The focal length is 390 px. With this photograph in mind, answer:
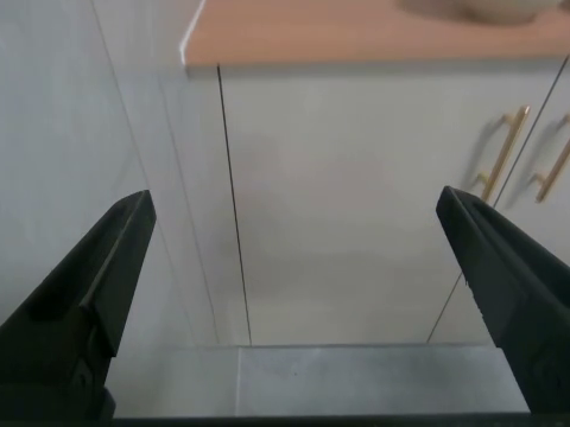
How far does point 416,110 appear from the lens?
1.445 feet

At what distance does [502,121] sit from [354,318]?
16.88 inches

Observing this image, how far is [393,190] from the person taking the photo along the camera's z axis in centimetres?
51.7

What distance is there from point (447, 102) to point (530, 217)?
0.26 meters

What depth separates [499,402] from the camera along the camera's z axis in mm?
873

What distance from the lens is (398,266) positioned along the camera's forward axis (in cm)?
62.7

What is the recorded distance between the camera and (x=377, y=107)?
0.43 meters

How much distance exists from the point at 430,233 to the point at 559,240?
21.3 cm

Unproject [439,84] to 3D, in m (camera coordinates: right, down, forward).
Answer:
(0.165, -0.137, 0.421)

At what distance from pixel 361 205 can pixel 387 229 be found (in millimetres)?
67

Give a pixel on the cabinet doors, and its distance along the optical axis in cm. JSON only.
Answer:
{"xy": [342, 203], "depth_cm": 52.8}

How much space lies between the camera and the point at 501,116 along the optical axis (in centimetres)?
45.2

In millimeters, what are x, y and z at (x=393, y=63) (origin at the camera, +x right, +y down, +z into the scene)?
(111, -154, 404)

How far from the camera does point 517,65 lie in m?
0.41

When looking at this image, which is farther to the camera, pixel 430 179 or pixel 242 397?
pixel 242 397

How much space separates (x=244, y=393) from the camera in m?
0.85

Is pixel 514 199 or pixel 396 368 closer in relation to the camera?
pixel 514 199

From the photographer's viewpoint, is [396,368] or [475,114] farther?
[396,368]
